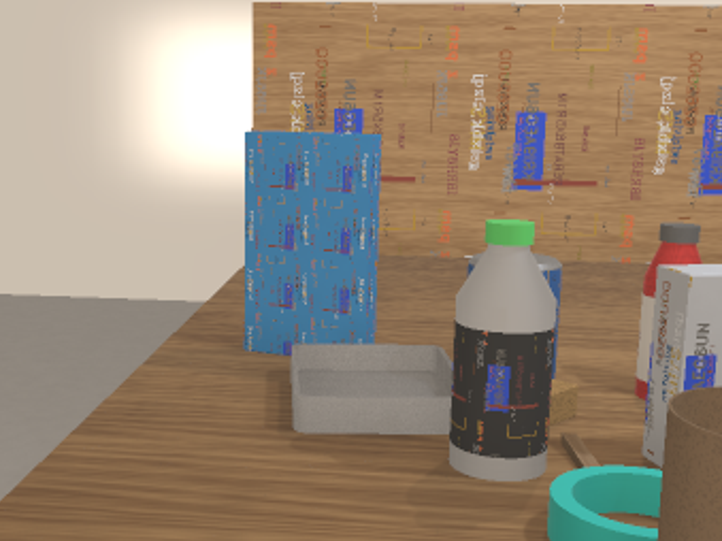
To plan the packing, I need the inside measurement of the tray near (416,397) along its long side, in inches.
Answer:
6
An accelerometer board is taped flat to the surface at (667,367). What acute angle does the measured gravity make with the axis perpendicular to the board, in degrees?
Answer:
90
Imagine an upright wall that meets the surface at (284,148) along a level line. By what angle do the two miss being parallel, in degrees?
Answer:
0
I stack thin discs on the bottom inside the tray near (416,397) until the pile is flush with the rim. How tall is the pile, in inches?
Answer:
1
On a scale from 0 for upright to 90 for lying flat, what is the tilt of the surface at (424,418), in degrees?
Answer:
0
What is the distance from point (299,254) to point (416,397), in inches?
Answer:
9
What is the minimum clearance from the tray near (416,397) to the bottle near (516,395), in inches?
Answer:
1
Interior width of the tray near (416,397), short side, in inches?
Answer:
5
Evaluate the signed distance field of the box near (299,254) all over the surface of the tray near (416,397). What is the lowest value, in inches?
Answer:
1
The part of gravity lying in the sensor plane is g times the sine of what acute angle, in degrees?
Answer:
81
